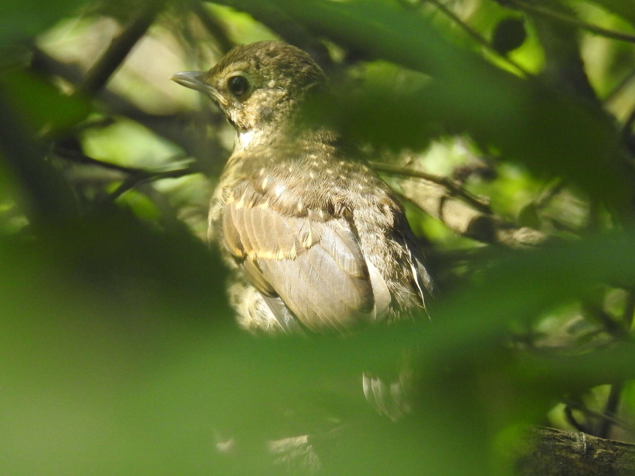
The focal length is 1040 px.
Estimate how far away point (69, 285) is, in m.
0.161
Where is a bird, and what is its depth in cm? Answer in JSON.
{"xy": [303, 205], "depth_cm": 35.3}
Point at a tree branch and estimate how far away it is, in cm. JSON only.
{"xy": [459, 209], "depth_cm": 40.1}
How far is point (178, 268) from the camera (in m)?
0.164
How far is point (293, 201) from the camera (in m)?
0.356
